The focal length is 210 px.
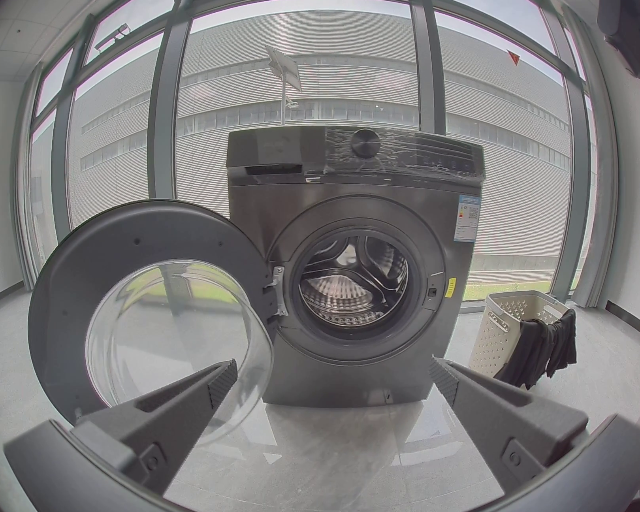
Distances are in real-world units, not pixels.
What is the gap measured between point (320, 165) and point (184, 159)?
1.10 metres

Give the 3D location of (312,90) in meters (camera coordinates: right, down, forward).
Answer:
(-0.045, -0.855, 0.882)

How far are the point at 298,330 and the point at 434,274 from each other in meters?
0.37

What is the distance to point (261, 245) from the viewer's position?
0.45 metres

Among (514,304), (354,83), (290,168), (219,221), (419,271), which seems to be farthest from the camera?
(354,83)

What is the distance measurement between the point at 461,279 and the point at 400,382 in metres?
0.37

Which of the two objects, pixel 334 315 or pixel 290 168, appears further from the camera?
pixel 334 315

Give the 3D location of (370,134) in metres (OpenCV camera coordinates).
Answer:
(0.098, -0.242, 0.363)

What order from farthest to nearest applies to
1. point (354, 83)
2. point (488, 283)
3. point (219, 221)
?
point (488, 283), point (354, 83), point (219, 221)

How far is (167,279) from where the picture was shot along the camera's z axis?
0.24m

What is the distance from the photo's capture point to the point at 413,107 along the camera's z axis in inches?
34.66

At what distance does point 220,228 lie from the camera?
31.0 centimetres

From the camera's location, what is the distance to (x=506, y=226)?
3.405ft

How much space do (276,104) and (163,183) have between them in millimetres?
761

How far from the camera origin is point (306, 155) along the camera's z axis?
0.38m

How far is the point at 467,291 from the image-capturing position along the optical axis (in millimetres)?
1177

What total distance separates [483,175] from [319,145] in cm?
37.5

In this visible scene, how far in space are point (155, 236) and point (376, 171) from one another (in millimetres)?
389

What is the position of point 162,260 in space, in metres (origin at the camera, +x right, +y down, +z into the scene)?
(-0.214, 0.005, 0.240)

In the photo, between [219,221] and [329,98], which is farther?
[329,98]

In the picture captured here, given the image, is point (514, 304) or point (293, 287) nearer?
point (293, 287)

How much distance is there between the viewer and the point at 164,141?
91.0cm

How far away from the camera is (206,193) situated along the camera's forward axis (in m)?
1.07
